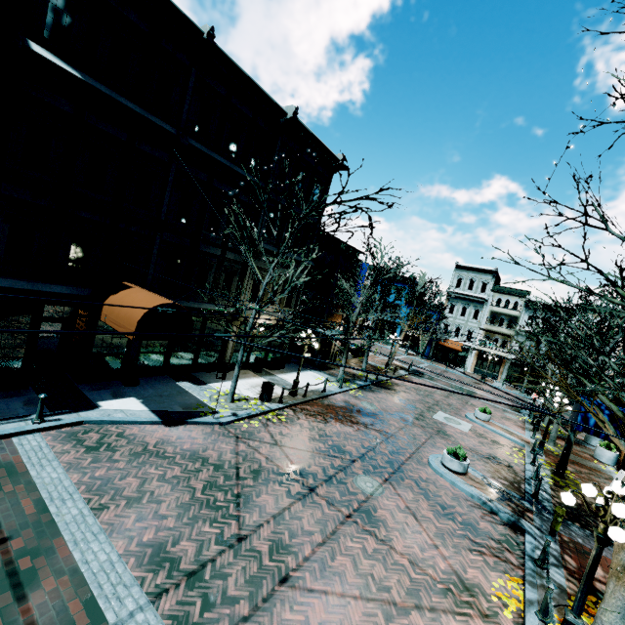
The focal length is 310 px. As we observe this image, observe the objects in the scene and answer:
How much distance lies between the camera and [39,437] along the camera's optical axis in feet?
28.7

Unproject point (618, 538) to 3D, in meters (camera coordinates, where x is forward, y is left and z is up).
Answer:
(5.37, -5.26, -3.88)

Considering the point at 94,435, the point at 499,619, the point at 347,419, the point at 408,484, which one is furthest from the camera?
the point at 347,419

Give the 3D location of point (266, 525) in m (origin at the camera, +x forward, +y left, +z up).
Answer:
(7.69, 1.14, -5.25)

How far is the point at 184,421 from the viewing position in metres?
11.3

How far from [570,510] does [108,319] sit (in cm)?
1835

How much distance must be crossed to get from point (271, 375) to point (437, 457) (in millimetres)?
9965

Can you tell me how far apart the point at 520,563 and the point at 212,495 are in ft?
28.4

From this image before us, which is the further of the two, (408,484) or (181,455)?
(408,484)

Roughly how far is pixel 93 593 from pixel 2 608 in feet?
3.85

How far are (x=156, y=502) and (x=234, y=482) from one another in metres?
2.10

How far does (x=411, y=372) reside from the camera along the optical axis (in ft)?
104

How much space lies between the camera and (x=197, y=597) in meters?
5.68

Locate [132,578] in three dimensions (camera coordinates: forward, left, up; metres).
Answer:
(5.70, 3.28, -4.85)

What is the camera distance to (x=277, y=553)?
702 cm

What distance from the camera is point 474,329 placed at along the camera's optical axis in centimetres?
4272

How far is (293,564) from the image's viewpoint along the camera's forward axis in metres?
6.82

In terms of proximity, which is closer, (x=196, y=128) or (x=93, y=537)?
(x=93, y=537)

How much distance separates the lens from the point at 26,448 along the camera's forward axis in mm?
8188

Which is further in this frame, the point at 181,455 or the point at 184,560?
the point at 181,455

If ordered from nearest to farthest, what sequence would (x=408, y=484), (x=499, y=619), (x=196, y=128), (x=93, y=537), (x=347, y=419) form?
(x=93, y=537) → (x=499, y=619) → (x=408, y=484) → (x=196, y=128) → (x=347, y=419)

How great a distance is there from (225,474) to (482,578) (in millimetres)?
7216

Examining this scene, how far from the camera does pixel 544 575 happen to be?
8.23 m
